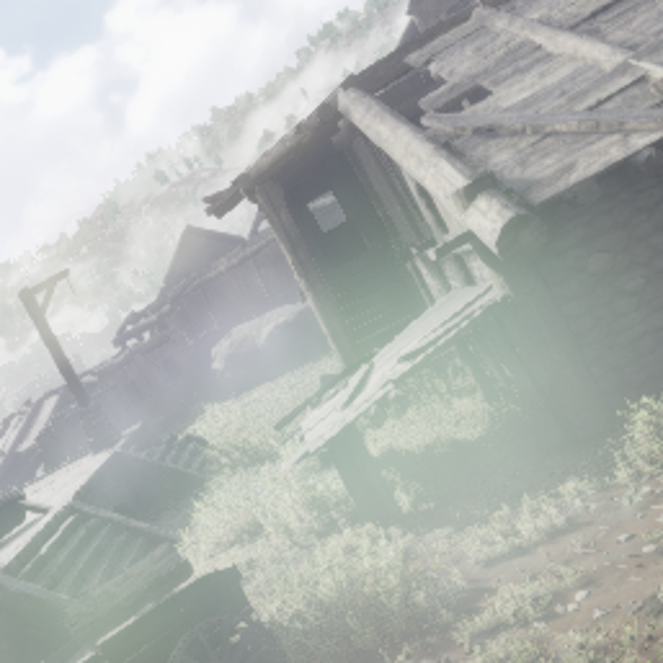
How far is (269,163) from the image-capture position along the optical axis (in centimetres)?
1519

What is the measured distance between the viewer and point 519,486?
393 inches

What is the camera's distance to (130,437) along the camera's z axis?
66.1 feet

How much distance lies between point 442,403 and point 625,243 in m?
4.69

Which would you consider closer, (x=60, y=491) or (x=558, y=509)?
(x=558, y=509)

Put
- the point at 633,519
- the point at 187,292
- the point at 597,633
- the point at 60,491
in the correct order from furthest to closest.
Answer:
the point at 187,292 > the point at 60,491 > the point at 633,519 > the point at 597,633

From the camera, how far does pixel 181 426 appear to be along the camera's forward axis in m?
30.1

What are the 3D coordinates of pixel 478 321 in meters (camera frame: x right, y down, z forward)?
(1.60, -0.12, 10.45)

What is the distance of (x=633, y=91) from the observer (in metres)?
10.9

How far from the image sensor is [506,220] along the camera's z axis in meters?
9.64

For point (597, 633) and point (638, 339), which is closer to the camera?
point (597, 633)

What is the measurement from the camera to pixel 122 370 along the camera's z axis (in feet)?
110

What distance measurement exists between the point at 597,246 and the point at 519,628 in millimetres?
5062

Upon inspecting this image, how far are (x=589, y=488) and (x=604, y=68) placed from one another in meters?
5.70

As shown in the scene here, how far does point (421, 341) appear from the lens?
10958mm

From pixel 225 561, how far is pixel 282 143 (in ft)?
24.8

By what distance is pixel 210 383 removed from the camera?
36.2 meters

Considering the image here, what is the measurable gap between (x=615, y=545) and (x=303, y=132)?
9.65 metres

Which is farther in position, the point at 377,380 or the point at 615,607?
the point at 377,380

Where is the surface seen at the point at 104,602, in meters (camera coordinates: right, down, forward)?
(-2.61, 3.09, 9.07)

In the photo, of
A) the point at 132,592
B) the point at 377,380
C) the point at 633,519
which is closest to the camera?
the point at 633,519

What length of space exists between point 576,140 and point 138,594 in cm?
738

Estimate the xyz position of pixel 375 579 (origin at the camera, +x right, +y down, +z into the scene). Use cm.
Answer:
(34, 246, 851)
